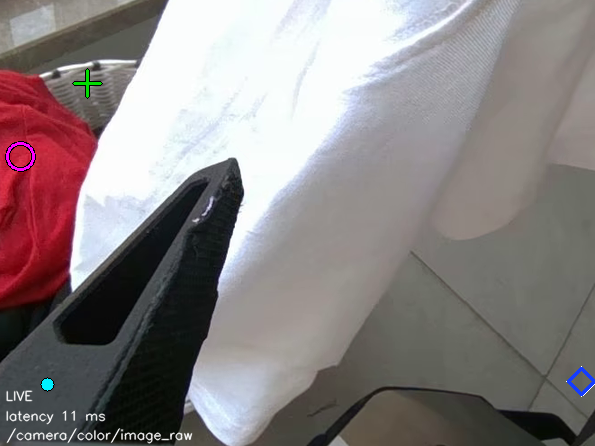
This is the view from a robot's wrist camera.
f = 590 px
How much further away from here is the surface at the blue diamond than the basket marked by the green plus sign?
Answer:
386 millimeters
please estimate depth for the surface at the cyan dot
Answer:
76 millimeters
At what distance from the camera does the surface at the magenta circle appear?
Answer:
542 millimeters
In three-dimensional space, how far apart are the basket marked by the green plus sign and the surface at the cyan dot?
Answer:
631 millimeters
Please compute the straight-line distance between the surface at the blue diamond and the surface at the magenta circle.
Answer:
984 millimeters
